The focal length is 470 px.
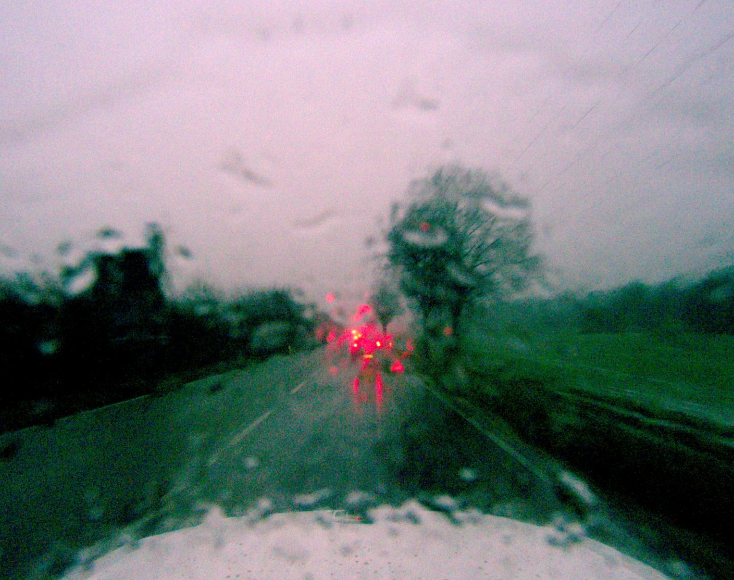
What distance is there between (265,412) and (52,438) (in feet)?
11.8

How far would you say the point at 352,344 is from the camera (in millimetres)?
22434

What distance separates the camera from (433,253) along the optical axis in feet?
83.6

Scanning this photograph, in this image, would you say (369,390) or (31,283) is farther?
(31,283)

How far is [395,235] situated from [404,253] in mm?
1530

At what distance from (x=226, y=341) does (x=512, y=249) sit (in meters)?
23.4

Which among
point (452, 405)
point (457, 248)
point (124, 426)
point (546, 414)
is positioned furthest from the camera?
point (457, 248)

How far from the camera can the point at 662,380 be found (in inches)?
1183

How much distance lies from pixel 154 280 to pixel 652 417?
19.1 m

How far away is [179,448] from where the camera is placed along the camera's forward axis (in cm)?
614

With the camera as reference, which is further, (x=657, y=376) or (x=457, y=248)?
(x=657, y=376)

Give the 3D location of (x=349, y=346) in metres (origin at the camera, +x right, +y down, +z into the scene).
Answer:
(-0.87, 2.74, 22.45)

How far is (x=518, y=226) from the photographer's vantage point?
78.5 ft

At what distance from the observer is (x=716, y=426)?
14.0m

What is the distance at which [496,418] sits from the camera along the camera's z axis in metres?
8.52

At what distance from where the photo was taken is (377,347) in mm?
22414

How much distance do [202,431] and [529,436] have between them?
202 inches

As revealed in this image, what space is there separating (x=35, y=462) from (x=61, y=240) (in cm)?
2966

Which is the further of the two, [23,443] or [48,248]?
[48,248]

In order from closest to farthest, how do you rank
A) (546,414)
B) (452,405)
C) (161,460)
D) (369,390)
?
1. (161,460)
2. (546,414)
3. (452,405)
4. (369,390)

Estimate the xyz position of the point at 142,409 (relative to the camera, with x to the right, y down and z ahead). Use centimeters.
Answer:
(-483, 255, 966)

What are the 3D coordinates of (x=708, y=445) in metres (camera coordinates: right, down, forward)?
(8.71, 3.94, 11.87)

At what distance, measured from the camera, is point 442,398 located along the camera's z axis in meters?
10.9
